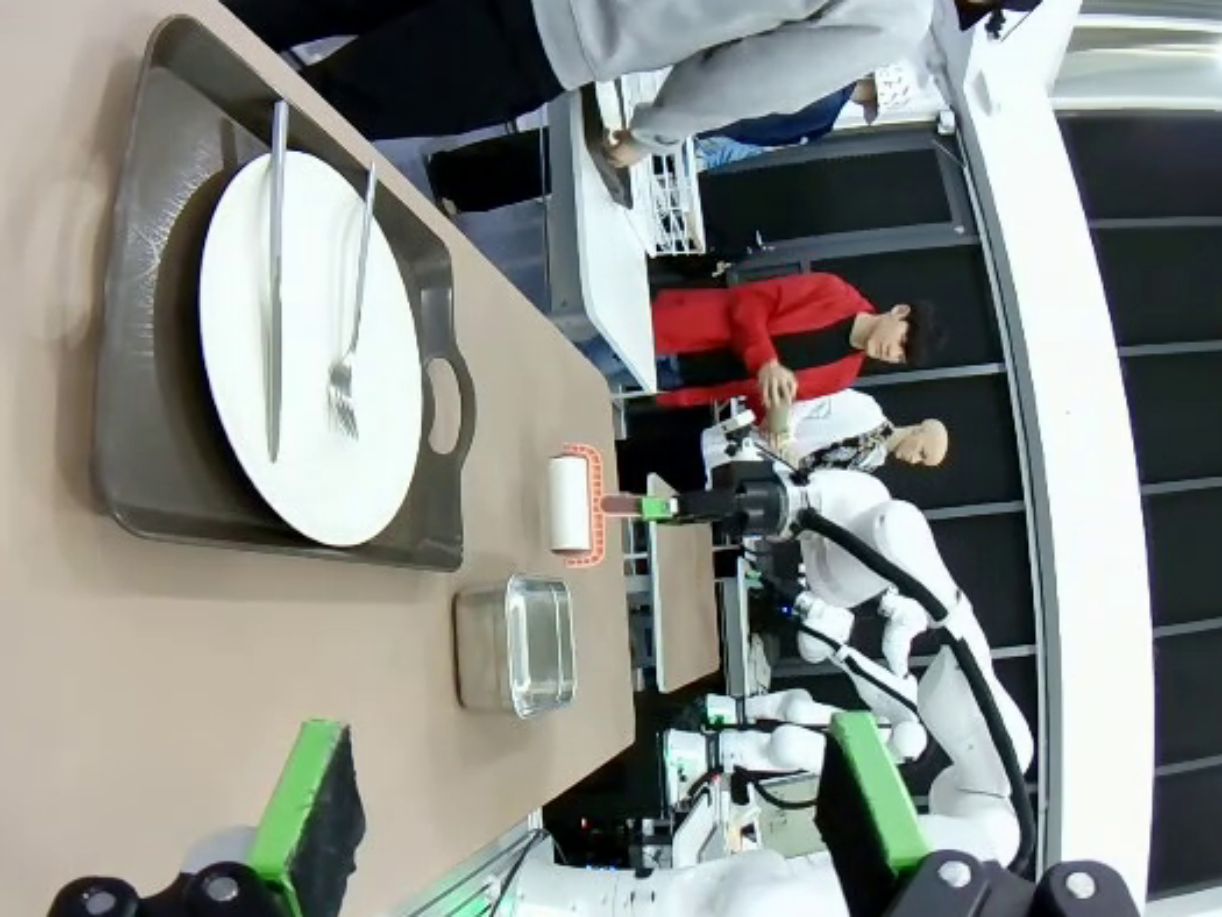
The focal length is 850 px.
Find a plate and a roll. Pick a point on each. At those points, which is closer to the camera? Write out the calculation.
Plate: at (336, 487), depth ≈ 52.5 cm
Roll: at (569, 471), depth ≈ 89.4 cm
Depths: 52.5 < 89.4
Closer: plate
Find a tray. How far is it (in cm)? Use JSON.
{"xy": [171, 482], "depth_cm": 39.9}
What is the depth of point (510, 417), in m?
0.91
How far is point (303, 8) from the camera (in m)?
1.14
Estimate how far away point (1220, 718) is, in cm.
341.1
